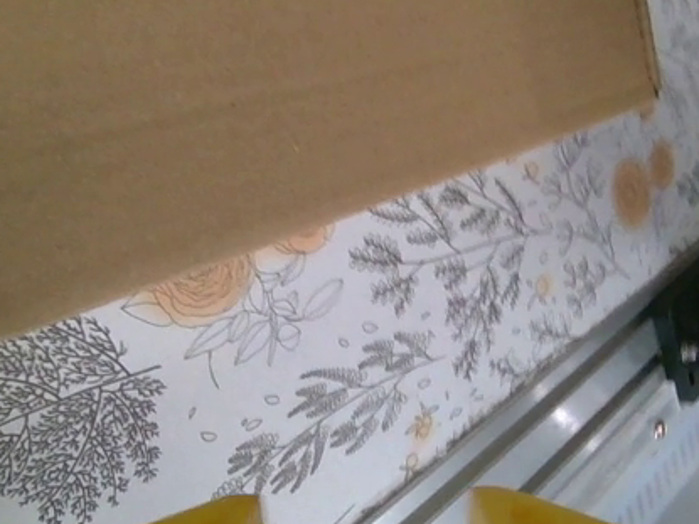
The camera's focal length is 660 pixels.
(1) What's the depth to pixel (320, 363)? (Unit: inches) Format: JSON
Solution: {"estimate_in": 9.1}
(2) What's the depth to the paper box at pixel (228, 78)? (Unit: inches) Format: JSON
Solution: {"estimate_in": 6.1}
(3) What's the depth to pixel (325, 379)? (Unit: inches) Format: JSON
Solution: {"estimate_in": 9.1}
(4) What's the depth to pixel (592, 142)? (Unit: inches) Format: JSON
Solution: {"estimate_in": 13.4}
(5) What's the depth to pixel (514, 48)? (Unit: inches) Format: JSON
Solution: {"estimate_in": 8.6}
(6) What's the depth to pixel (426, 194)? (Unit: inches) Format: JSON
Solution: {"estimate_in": 10.4}
